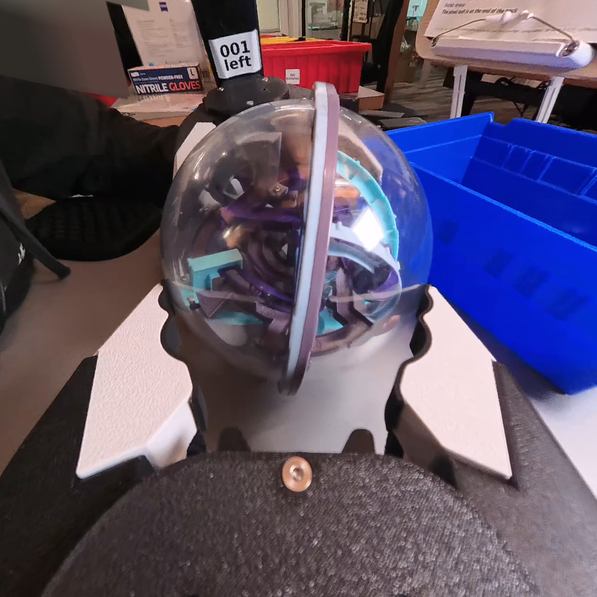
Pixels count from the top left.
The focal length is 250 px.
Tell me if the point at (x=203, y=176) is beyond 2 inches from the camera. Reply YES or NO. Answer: YES
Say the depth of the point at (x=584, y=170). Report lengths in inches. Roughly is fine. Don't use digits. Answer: Ten inches
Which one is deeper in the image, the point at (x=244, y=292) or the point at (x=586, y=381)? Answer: The point at (x=586, y=381)
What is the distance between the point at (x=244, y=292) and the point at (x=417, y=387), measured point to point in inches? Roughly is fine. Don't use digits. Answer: Three inches
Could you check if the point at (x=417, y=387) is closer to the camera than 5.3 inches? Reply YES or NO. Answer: YES
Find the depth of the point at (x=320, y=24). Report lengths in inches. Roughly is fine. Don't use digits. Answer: One hundred sixty-nine inches
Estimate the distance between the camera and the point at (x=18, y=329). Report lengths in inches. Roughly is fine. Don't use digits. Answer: Nine inches
